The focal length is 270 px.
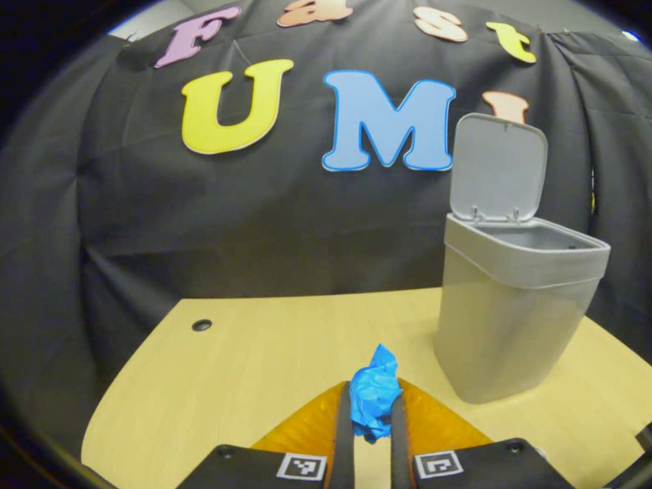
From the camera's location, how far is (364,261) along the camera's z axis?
706 millimetres

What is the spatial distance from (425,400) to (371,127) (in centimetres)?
65.7

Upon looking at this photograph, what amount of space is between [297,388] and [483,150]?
0.539 metres

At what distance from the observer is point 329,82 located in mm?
563

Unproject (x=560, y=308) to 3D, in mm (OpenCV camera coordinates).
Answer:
(279, 81, 215)

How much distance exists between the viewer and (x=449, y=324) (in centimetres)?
37.0

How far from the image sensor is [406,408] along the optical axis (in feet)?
0.309

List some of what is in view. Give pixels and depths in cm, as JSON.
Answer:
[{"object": "blue paper", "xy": [373, 391], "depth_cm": 11.1}, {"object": "counter", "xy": [235, 369], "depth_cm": 42.8}, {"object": "bin", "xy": [512, 312], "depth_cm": 22.8}]

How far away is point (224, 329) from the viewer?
565mm

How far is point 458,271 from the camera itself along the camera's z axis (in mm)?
344

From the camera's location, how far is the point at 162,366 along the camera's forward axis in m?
0.422

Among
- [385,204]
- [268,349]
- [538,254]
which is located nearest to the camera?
[538,254]

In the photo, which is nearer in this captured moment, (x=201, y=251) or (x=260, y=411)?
(x=260, y=411)

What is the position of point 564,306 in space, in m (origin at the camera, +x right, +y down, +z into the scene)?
(0.287, 0.079, 0.214)

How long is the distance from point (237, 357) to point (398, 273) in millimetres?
491

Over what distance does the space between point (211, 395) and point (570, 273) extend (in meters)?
0.564

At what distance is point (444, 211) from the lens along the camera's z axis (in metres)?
0.667

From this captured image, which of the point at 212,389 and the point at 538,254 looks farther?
the point at 212,389
